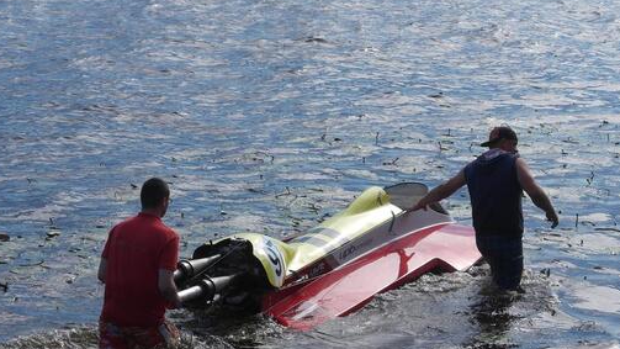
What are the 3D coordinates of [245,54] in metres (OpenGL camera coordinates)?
(-1.61, 3.01, -29.68)

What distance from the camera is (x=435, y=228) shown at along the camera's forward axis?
1610cm

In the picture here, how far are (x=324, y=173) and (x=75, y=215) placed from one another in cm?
449

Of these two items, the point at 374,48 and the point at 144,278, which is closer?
the point at 144,278

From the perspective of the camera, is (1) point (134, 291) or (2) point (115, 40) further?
(2) point (115, 40)

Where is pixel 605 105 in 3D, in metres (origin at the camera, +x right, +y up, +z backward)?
(6.24, 1.46, -25.18)

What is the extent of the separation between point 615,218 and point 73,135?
10.0 meters

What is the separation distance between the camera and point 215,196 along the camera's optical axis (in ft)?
61.1

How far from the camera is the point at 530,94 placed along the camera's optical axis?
1034 inches

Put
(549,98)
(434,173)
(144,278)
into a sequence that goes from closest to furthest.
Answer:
(144,278), (434,173), (549,98)

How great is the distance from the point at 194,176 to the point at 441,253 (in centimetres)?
561

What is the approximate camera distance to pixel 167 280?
1123 centimetres

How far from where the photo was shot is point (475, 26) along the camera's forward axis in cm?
3445

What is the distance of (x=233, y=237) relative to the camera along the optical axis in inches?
529

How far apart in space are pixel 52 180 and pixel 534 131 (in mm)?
9366

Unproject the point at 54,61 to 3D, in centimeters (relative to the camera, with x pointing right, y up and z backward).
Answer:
(-614, 273, -2820)

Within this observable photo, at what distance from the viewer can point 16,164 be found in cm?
2015

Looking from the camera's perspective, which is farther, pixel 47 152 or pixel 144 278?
pixel 47 152

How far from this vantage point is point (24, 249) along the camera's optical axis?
16034mm

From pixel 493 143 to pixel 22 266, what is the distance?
6283 millimetres

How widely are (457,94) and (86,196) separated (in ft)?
34.5

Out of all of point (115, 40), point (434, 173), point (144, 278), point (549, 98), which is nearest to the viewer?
point (144, 278)

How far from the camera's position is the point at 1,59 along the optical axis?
92.0ft
